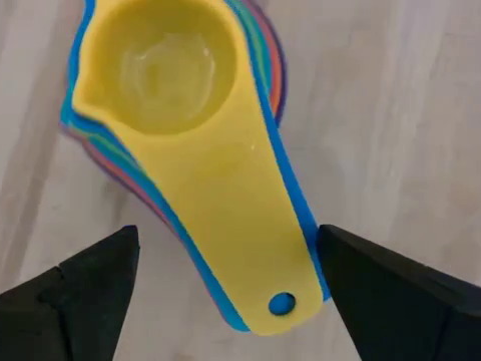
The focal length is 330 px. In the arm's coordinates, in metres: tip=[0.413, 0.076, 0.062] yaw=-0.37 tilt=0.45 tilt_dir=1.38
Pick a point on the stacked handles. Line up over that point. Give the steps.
Stacked handles: pixel (260, 252)
Going straight down, the gripper lands at: (226, 238)
Offset right in the image ≈ 0.010 m
Offset up in the image ≈ -0.004 m
Image right, in the arm's axes = (cos(yaw), sin(yaw)) = (cos(-0.37), sin(-0.37)) = (0.932, -0.362)
Image up, in the arm's axes = (-sin(yaw), cos(yaw)) = (0.362, 0.932)
Move = offset right * image right + offset up * image up = 0.010 * (0.932, -0.362) + (-0.004) * (0.362, 0.932) = (0.008, -0.007) m
Goal = tip + move = (0.413, 0.076) + (0.008, -0.007) = (0.421, 0.069) m
Length of the move = sqrt(0.008^2 + (-0.007)^2) = 0.011 m
Lined up to begin with (within 0.02 m)? 0.011 < 0.02, so yes
